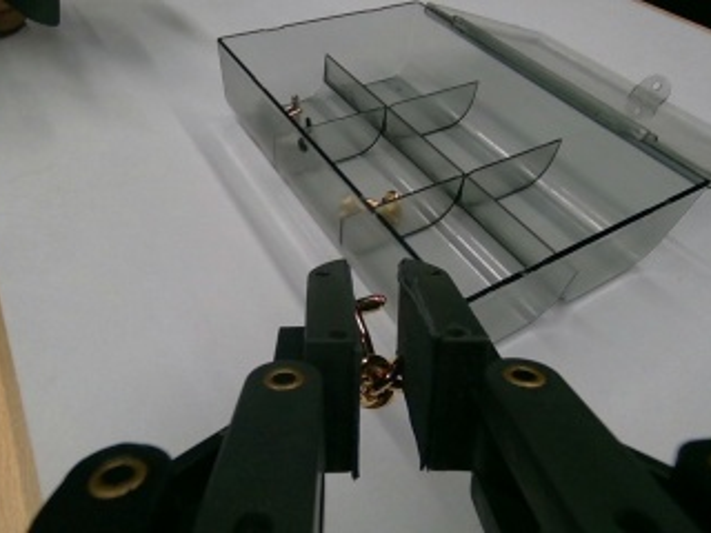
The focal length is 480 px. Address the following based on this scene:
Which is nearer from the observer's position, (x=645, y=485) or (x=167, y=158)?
(x=645, y=485)

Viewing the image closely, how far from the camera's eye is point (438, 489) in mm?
147

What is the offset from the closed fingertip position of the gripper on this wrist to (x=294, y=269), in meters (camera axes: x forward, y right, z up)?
(0.085, -0.029, 0.005)

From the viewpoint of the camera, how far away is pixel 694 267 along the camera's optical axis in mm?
219

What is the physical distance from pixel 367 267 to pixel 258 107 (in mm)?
92

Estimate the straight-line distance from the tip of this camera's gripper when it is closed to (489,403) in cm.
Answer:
5.0

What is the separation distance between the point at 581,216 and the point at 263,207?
0.487ft

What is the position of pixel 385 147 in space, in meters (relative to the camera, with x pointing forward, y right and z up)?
(0.246, 0.015, 0.060)

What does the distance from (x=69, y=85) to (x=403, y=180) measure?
20.4 centimetres

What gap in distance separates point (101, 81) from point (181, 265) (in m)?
0.161

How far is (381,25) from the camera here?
0.271 metres

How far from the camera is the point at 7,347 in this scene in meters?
0.163

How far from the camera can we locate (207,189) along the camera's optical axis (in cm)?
22.5

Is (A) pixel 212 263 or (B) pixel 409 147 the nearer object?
(A) pixel 212 263

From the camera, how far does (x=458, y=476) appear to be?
0.150 meters

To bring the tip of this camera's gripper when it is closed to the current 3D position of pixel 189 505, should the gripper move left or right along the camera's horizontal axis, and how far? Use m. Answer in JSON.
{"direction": "left", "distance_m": 0.024}

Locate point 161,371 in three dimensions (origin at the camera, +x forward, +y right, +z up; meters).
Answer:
(0.162, -0.067, -0.036)

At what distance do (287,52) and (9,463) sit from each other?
216 mm

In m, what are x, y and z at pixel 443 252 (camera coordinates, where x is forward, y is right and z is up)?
(0.208, 0.037, 0.006)

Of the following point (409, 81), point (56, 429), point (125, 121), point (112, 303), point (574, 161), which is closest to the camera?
point (56, 429)

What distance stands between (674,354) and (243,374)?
160mm

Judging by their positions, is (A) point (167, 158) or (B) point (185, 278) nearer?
(B) point (185, 278)

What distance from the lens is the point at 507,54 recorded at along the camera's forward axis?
0.240m

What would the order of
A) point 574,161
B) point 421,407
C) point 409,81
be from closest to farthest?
point 421,407, point 574,161, point 409,81

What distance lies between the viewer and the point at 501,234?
21.6cm

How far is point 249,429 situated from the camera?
57 millimetres

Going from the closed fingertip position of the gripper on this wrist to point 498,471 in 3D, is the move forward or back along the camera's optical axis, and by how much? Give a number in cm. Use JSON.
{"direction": "back", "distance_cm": 4.4}
